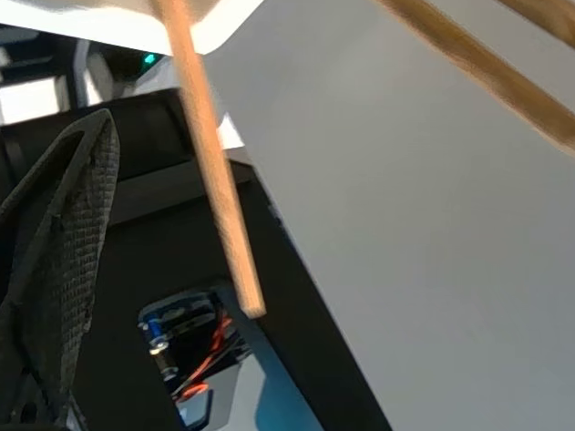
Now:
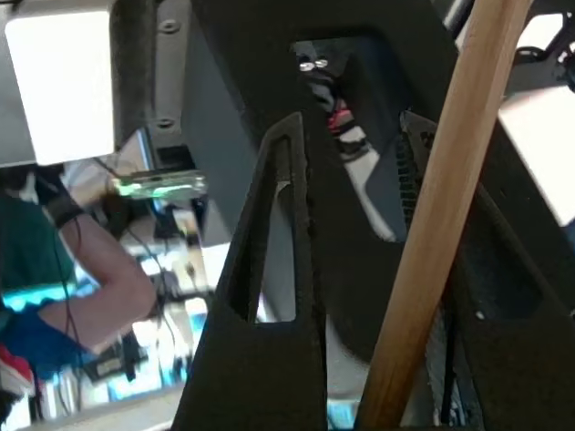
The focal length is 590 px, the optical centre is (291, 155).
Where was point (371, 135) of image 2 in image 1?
[254, 353]
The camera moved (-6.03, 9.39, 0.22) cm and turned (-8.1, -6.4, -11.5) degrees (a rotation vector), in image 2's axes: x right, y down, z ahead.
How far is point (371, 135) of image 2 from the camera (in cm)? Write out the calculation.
In image 1: (254, 353)
Lens distortion: small
Without the rotation = (254, 353) rotated by (8.1, 6.4, 11.5) degrees = (291, 259)
Disparity in y = 259 - 135 = 124 px
Pixels from centre = 259 - 155 = 104 px
Depth = (focal length * move down - pixels from centre * move ahead) / disparity = (590 * 9.39 - 104 * 0.22) / 124 = (5540.1 - 22.88) / 124 = 5517.22 / 124 = 44.5 cm
